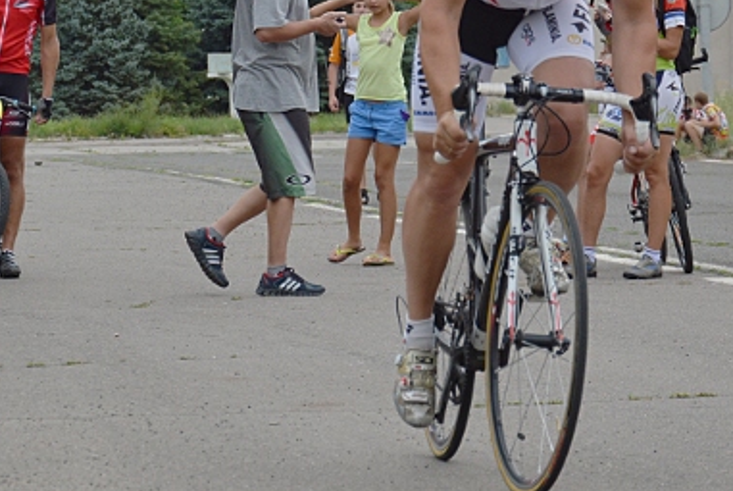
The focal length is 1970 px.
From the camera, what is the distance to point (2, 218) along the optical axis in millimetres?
11332

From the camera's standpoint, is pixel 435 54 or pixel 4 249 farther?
pixel 4 249

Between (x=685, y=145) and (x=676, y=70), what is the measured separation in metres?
21.8

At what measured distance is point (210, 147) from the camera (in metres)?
37.6

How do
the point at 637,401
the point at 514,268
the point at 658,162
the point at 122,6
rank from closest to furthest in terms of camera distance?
the point at 514,268, the point at 637,401, the point at 658,162, the point at 122,6

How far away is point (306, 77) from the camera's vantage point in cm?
1119

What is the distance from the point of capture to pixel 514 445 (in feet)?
17.8

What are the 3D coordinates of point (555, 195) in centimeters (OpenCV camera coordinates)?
(50, -13, 522)

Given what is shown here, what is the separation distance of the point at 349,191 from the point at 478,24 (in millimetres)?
6708

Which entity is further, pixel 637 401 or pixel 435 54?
pixel 637 401

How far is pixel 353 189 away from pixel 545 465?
7.55 meters

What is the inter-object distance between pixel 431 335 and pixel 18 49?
251 inches

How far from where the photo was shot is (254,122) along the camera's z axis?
36.1 ft

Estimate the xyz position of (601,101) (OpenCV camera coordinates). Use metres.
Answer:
(0.62, -0.38, 5.25)

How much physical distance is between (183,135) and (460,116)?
4166cm

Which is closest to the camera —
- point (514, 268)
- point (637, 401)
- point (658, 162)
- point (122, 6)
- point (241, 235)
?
point (514, 268)

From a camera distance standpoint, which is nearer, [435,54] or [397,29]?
[435,54]

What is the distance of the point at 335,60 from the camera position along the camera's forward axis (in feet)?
58.9

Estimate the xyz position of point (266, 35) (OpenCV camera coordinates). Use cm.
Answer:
(-55, -116, 1084)

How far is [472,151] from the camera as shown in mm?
5602

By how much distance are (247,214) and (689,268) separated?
2.71m

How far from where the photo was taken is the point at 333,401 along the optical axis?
7.14 m

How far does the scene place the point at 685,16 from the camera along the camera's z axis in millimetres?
11455
